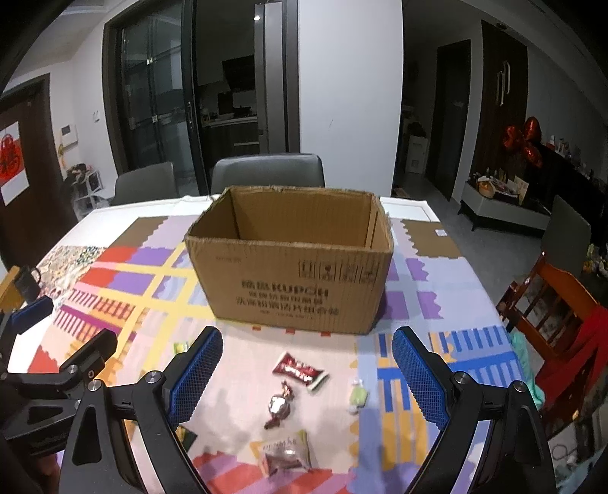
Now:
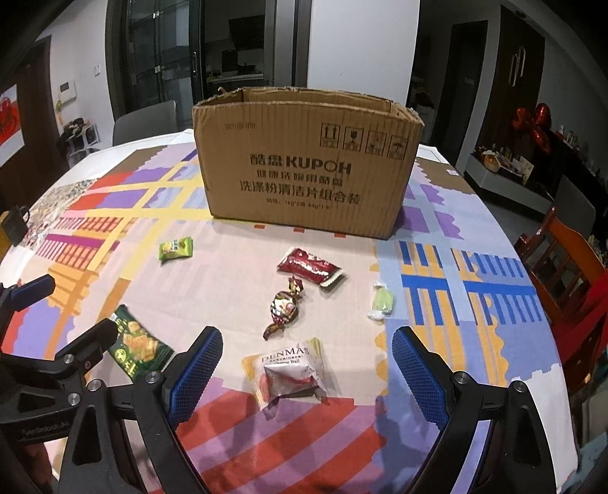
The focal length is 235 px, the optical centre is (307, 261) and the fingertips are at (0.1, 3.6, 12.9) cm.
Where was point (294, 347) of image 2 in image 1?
[285, 440]
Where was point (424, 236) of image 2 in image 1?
[403, 324]
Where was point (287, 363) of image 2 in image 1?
[281, 451]
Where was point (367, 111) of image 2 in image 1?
[338, 249]
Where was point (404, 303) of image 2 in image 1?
[376, 394]
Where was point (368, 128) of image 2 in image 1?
[340, 263]
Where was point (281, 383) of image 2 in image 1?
[277, 463]
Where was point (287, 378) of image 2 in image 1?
[281, 460]
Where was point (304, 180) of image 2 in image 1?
[289, 300]
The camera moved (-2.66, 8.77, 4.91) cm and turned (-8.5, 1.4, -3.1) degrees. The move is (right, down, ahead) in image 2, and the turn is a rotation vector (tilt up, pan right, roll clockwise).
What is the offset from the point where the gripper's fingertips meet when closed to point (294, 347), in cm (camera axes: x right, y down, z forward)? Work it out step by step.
Same point in image 1: (285, 440)
Lens distortion: too large to triangulate
Depth by eye ≈ 16.0 cm
Right of the camera ≈ -0.9 cm
Down from the camera ≈ 6.2 cm
From the fingertips = (right, down, depth) - fingertips = (-0.9, 6.2, 16.0) - (0.1, 3.6, 12.9) = (-1.0, 2.6, 3.1) cm
Between the fingers? no
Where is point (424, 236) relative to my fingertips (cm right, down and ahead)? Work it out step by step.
Same point in image 1: (403, 324)
Lens distortion: too large to triangulate
Depth by eye ≈ 29.3 cm
Right of the camera ≈ 16.0 cm
Down from the camera ≈ -3.4 cm
From the fingertips = (right, down, depth) - fingertips = (16.0, -3.4, 29.3) - (0.1, 3.6, 12.9) = (15.9, -7.0, 16.4) cm
Between the fingers? no
